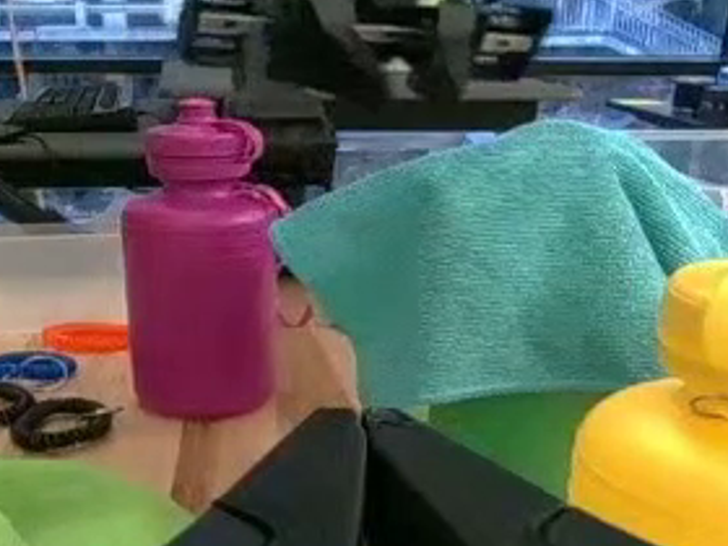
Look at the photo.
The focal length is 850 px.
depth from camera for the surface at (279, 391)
Looking through the camera, the surface at (279, 391) is about 0.493 metres away.
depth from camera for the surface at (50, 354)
Looking through the camera, the surface at (50, 354) is about 0.505 metres away.
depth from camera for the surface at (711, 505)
Looking through the camera, the surface at (711, 505) is about 0.183 metres away.
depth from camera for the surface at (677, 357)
Looking through the camera, the surface at (677, 357) is about 0.193 metres away.
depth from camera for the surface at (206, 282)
Looking through the camera, the surface at (206, 282) is about 0.415 metres away.
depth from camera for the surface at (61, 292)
Looking through the camera, the surface at (61, 292) is about 0.563 metres away.
